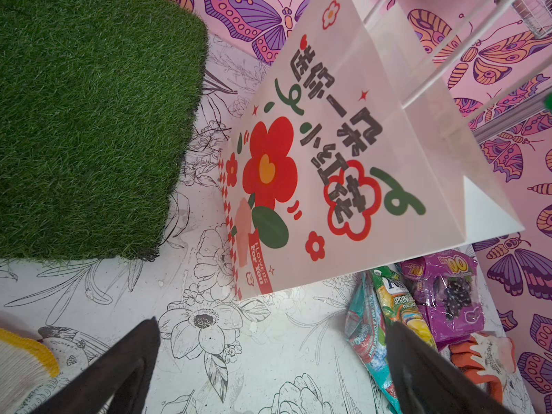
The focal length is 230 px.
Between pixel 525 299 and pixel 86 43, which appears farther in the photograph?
pixel 525 299

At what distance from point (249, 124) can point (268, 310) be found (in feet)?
0.771

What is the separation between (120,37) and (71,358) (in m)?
0.417

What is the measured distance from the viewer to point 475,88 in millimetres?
647

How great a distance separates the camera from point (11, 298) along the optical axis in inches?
8.29

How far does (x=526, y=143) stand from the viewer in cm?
70.0

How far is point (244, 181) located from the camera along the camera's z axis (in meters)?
0.290

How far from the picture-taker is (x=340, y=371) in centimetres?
34.5

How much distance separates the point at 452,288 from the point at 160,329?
1.582 ft

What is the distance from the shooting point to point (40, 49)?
29.3cm

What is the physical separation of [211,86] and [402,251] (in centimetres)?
42.1

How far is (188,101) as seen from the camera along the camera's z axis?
382 mm

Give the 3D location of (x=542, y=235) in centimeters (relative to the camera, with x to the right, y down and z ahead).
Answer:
(71.6, 7.2, 63.4)

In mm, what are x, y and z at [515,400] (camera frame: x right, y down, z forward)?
(523, 394, 521)

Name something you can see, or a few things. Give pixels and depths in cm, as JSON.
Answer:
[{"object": "purple grape bag", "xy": [451, 287], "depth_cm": 43.0}, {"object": "green grass mat", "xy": [60, 125], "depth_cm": 27.3}, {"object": "white paper bag", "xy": [343, 247], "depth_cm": 16.4}, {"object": "teal packet", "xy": [361, 329], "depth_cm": 35.4}]

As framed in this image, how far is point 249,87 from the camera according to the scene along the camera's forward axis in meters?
0.475

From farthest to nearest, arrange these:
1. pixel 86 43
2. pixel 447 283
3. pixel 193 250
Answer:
pixel 447 283 > pixel 86 43 > pixel 193 250

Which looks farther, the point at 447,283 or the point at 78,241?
the point at 447,283
